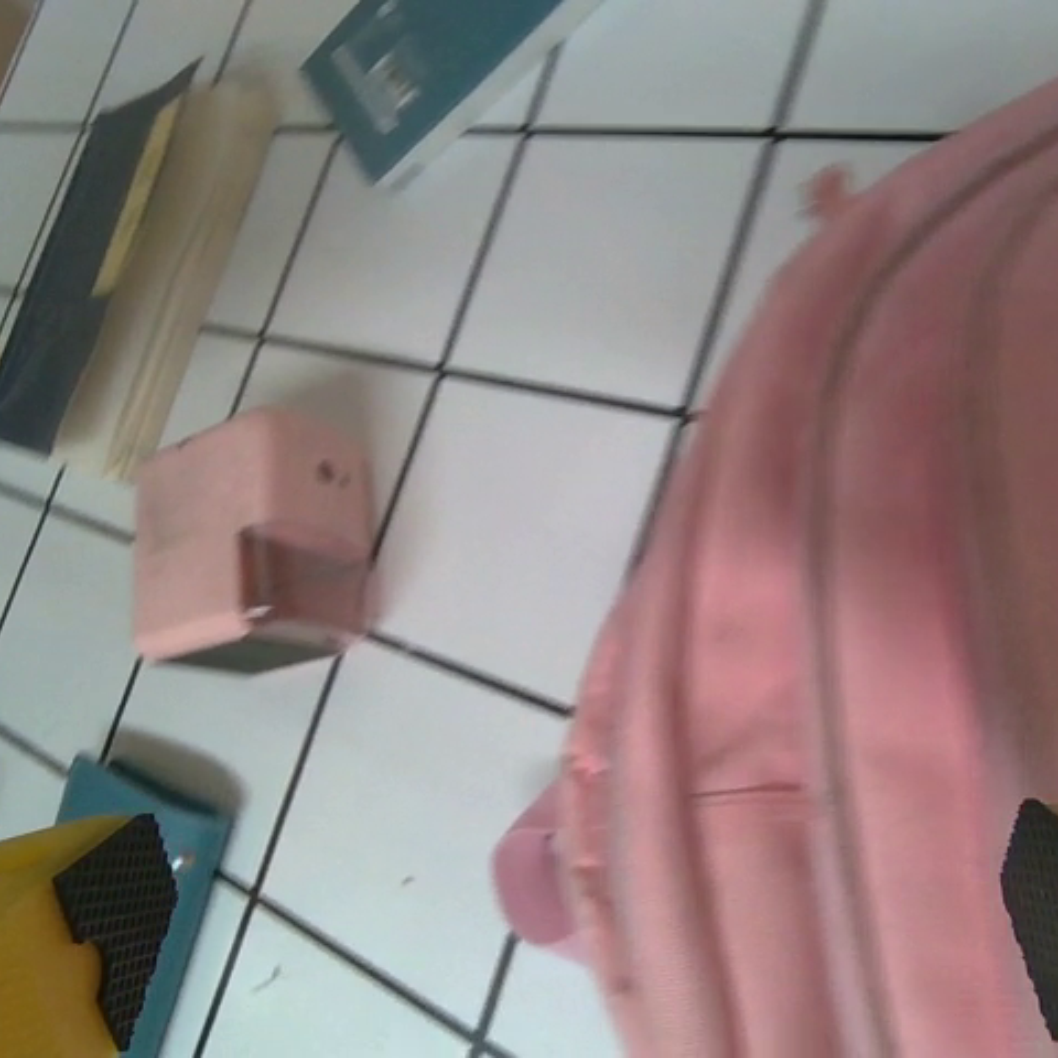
- Between saying the pink case @ (254, 508) is on the photo's right and saying it is on the photo's left, which is the mistake, the first or the second?
= the first
- Which direction, right or left, would a camera pan that heads away from the blue case @ (197, 827)?
= right
